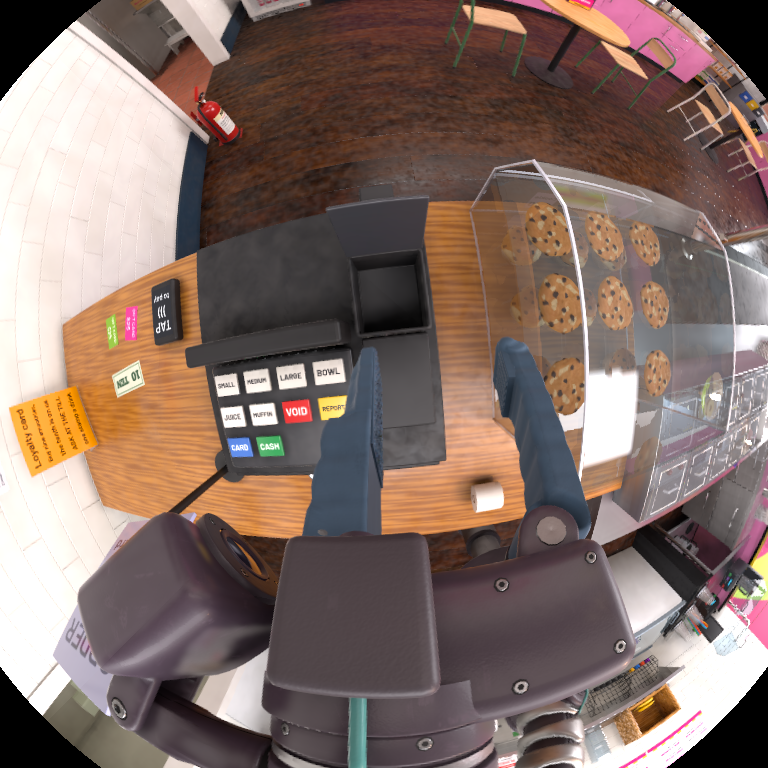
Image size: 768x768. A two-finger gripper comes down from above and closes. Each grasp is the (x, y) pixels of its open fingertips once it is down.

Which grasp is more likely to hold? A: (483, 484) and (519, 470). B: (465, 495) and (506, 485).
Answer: B

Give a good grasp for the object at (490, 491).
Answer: [[468, 501], [503, 485]]

